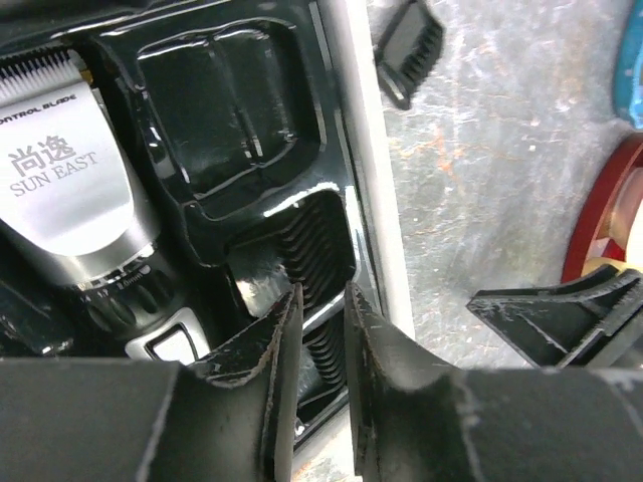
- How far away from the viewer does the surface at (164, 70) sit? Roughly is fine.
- 11 cm
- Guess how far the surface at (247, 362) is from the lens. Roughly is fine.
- 8 cm
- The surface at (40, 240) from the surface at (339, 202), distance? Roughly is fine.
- 10 cm
